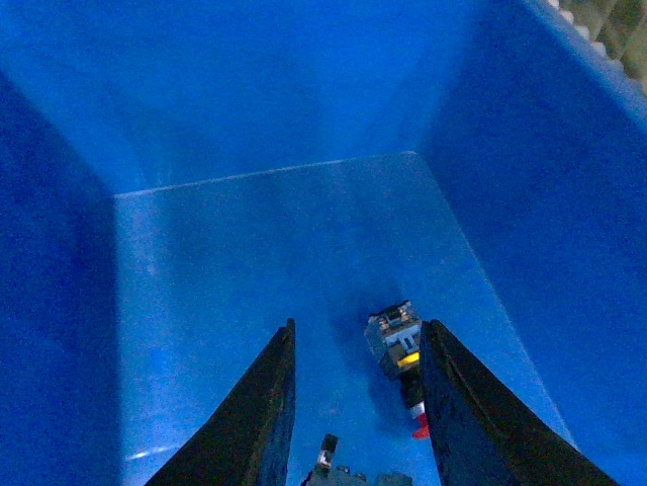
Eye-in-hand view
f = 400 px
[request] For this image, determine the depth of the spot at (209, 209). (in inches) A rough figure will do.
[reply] Roughly 13 in
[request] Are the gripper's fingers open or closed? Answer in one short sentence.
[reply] The gripper's fingers are open.
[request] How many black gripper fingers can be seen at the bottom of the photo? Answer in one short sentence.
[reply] There are two black gripper fingers.
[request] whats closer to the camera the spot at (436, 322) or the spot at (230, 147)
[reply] The spot at (436, 322)
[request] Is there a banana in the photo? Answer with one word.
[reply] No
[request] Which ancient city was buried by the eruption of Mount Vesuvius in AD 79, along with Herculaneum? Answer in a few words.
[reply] Pompeii
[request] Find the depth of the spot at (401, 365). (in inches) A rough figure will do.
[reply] Roughly 9 in
